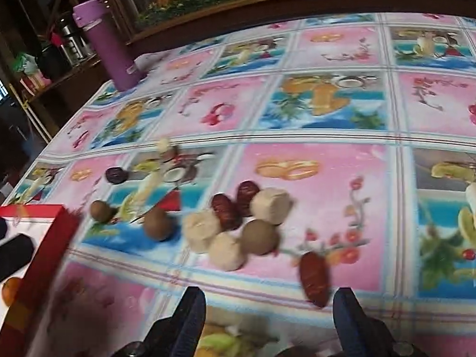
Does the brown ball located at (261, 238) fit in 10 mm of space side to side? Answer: No
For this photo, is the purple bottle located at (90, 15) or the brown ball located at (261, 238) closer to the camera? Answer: The brown ball
